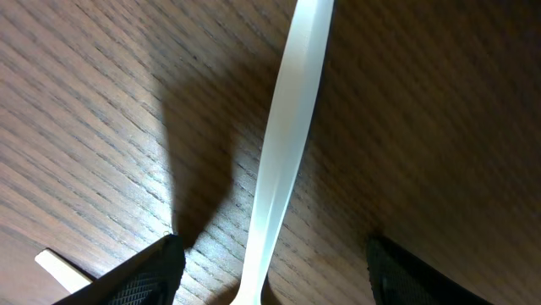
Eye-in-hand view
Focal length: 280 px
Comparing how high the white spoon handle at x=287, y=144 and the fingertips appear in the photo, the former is higher.
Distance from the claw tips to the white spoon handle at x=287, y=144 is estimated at 0.04 m.
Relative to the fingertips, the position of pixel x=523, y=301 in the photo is lower.
